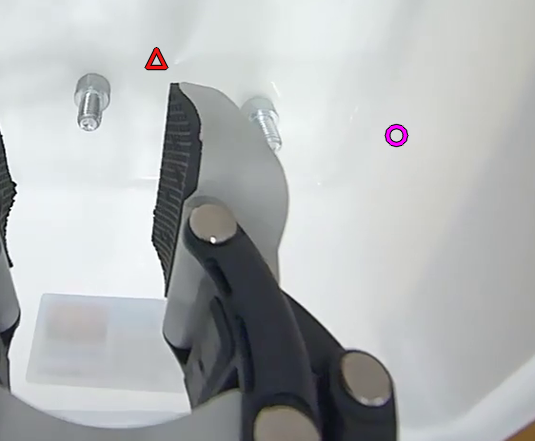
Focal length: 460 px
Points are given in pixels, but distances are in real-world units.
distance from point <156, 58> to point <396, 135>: 10 centimeters.
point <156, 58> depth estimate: 14 centimeters.
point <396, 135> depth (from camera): 19 centimeters.
